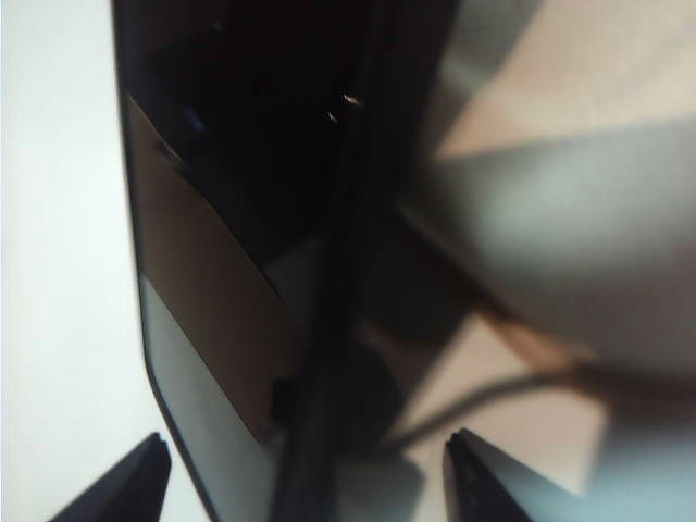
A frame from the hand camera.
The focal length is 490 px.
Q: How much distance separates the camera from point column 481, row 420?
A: I'd say 10.4 cm.
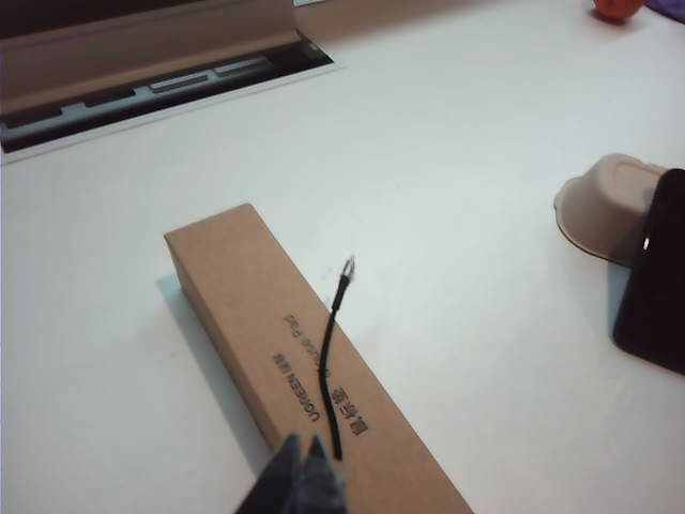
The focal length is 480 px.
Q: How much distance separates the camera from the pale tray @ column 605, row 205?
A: I'd say 44.5 cm.
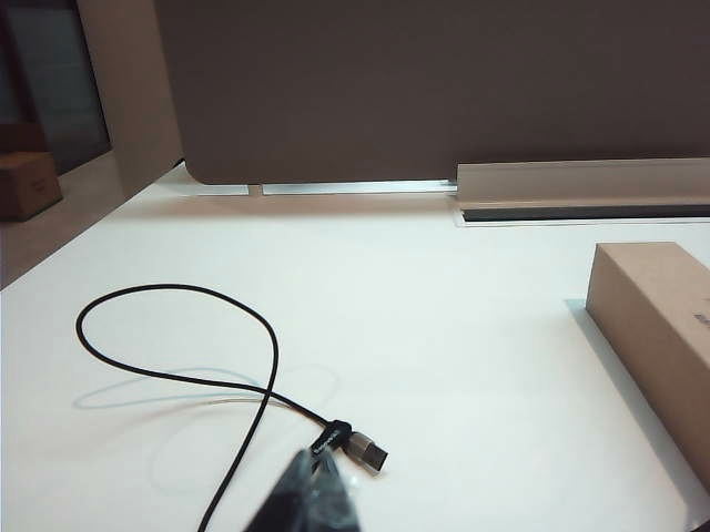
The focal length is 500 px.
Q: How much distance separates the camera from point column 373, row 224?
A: I'd say 68.2 cm.
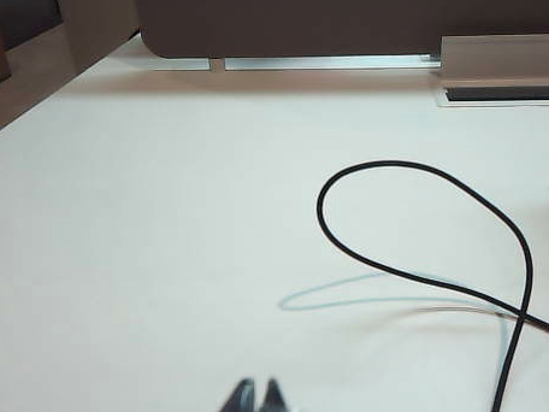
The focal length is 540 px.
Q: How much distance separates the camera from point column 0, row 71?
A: I'd say 343.6 cm.
